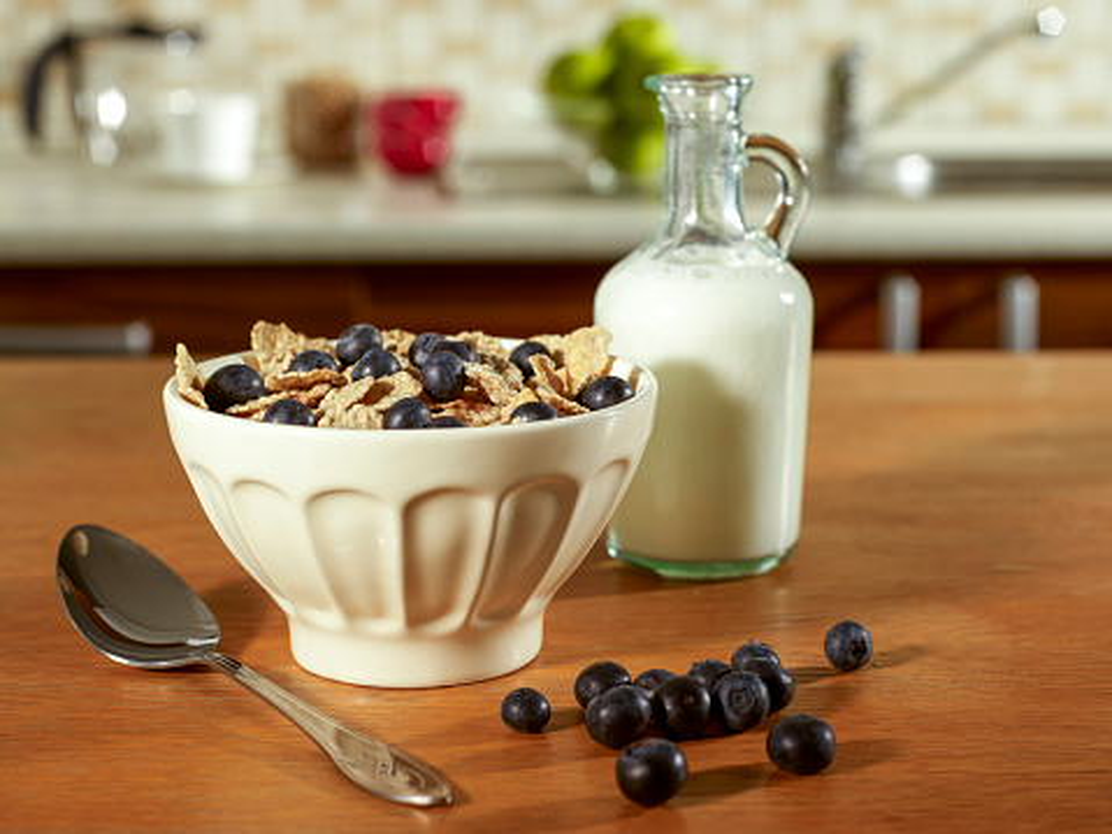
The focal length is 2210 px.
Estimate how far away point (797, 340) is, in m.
0.71
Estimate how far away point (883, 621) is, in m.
0.67
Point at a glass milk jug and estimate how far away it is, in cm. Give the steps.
Position in the image: (716, 349)
Endpoints: (711, 577), (716, 75)
Apparent span = sqrt((716 - 711)^2 + (577 - 75)^2) = 502 px
True span ≈ 16.2 cm
Distance from the camera = focal length * true span / apparent span = 2210 * 16.2 / 502 = 71.3 cm
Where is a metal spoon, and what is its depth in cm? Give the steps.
Position in the image: (189, 637)
Endpoints: (59, 554), (449, 800)
Apparent span = sqrt((449 - 59)^2 + (800 - 554)^2) = 461 px
True span ≈ 13.8 cm
Distance from the camera = focal length * true span / apparent span = 2210 * 13.8 / 461 = 66.2 cm
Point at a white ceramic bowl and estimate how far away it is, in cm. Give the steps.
Position in the image: (414, 530)
Endpoints: (219, 530), (604, 526)
Apparent span = sqrt((604 - 219)^2 + (530 - 526)^2) = 385 px
True span ≈ 10.7 cm
Distance from the camera = focal length * true span / apparent span = 2210 * 10.7 / 385 = 61.4 cm
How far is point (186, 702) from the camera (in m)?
0.61
